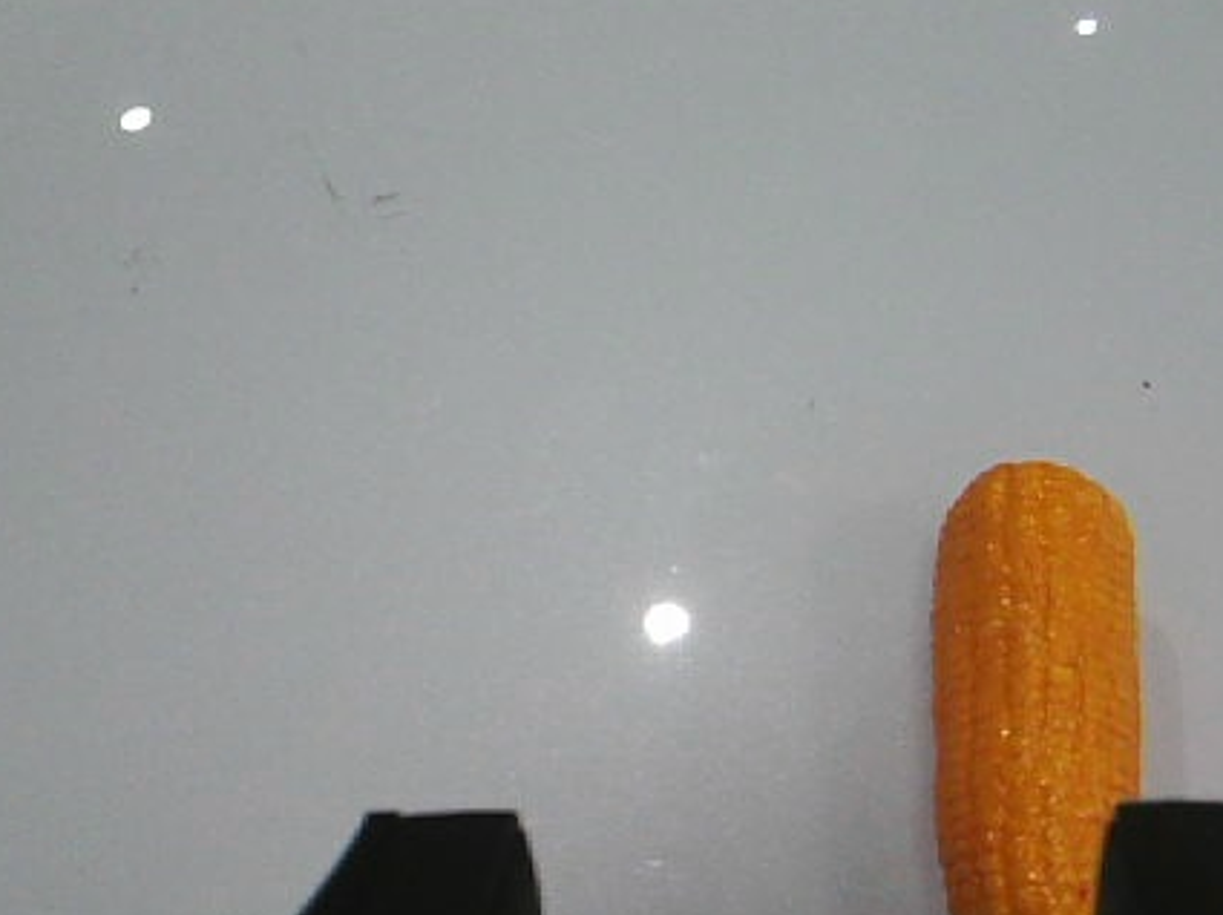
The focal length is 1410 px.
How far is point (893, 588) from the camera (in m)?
0.389
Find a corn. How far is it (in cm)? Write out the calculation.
Position in the image: (1037, 709)
Edges: (937, 744), (1138, 739)
Size in the image = √((1138 − 937)² + (744 − 739)²) = 201 px
Physical size ≈ 4.5 cm
Distance = focal length × physical size / size in the image = 1410 × 4.5 / 201 = 31.6 cm
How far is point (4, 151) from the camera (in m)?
0.557
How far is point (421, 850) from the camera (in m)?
0.105
